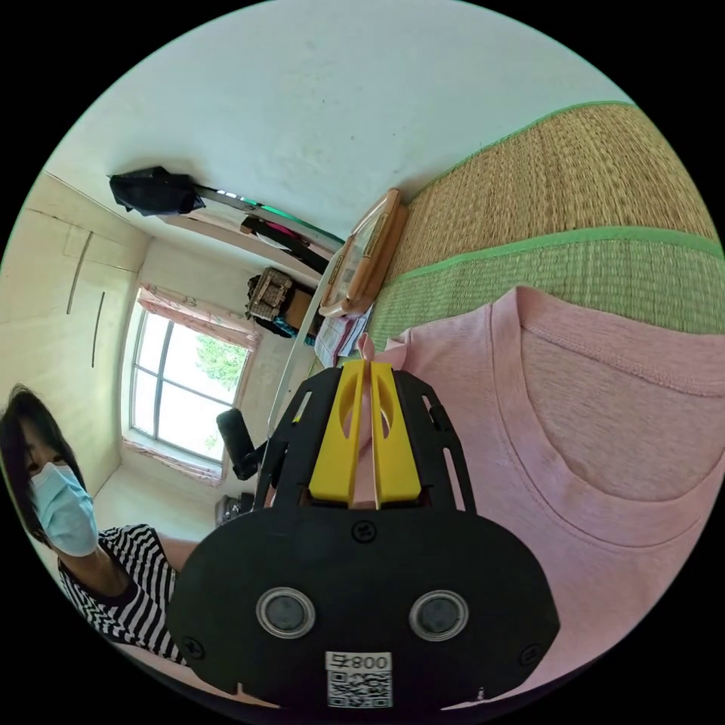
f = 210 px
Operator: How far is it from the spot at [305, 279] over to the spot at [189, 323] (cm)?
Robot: Somewhere around 204.2cm.
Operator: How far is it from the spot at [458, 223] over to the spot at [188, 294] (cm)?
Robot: Somewhere around 356.4cm.
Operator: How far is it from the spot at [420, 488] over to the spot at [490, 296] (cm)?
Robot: Somewhere around 21.7cm.
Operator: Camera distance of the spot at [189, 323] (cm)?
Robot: Its depth is about 247.9cm.
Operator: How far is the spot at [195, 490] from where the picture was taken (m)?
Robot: Approximately 2.755m.
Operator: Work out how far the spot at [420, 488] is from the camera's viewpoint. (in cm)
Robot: The depth is 6.0cm.
